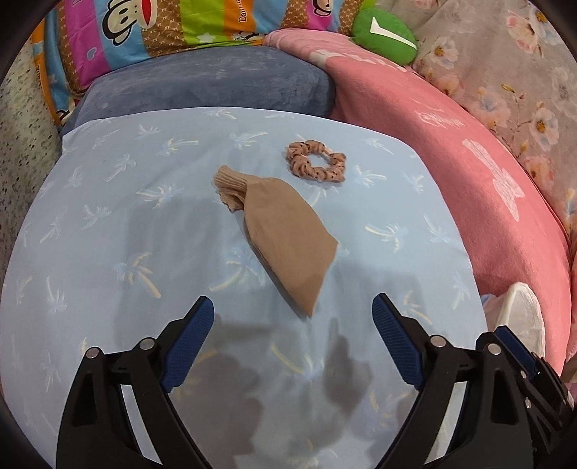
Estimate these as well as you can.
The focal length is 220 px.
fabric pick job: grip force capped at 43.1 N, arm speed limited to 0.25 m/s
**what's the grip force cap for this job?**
43.1 N

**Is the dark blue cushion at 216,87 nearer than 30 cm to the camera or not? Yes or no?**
no

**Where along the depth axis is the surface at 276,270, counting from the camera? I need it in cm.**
16.3 cm

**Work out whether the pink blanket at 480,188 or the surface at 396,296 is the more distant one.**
the pink blanket at 480,188

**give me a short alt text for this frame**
A black gripper with blue pads reaches toward a piece of tan fabric and a brown twisted ring on a pale blue patterned surface.

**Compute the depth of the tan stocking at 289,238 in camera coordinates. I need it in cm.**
17.3 cm

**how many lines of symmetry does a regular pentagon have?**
A regular pentagon has five lines of symmetry.

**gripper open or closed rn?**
It's open, with a wide gap between the two fingers.

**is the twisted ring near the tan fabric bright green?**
no, it's brown

